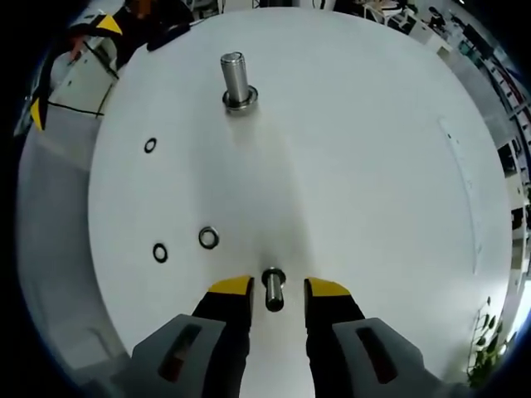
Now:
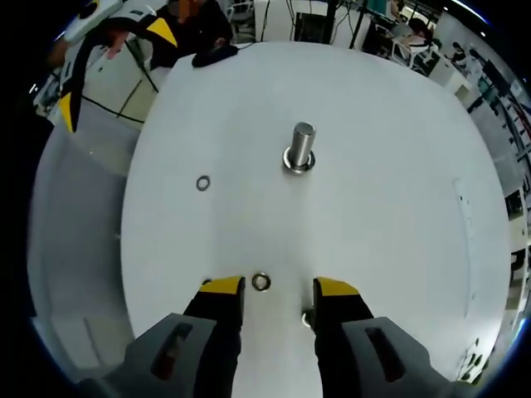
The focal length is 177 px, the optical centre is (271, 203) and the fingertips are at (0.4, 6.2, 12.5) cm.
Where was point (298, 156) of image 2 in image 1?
[235, 90]
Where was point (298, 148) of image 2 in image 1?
[232, 81]
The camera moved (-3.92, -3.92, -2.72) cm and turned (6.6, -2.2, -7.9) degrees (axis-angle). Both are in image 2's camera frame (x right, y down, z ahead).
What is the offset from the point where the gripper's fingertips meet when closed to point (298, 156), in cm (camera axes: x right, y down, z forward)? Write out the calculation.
Match in image 1: (235, 90)
Lens distortion: too large to triangulate
Depth by eye ≈ 16.7 cm
Right of the camera ≈ 2.6 cm
Down from the camera ≈ -4.6 cm
Offset = (right, down, depth) - fingertips = (2.6, -4.6, 16.7) - (0.4, 6.2, 12.5) = (2.2, -10.8, 4.2) cm
Between the fingers? no
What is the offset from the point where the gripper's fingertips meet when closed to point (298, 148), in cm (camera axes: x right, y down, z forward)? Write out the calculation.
Match in image 1: (232, 81)
Lens distortion: too large to triangulate
Depth by eye ≈ 15.6 cm
Right of the camera ≈ 2.5 cm
Down from the camera ≈ -5.0 cm
Offset = (right, down, depth) - fingertips = (2.5, -5.0, 15.6) - (0.4, 6.2, 12.5) = (2.1, -11.2, 3.1) cm
Between the fingers? no
